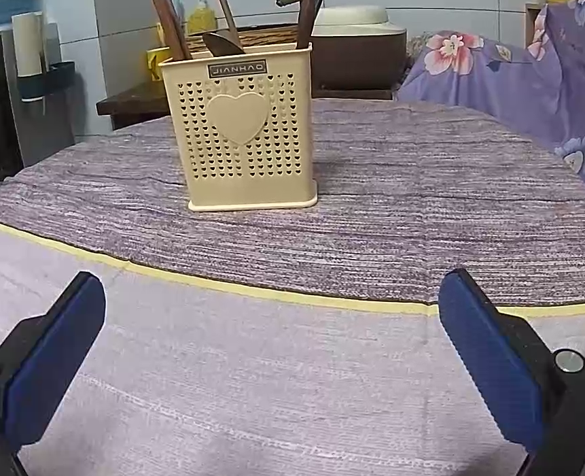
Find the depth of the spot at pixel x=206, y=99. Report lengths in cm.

35.8 centimetres

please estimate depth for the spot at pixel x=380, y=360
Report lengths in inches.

9.4 inches

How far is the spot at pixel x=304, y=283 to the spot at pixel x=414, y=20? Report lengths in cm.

118.4 centimetres

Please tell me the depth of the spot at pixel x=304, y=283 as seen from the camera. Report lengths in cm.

31.2 centimetres

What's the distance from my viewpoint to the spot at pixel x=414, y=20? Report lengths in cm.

117.1 centimetres

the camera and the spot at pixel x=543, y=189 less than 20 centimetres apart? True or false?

False

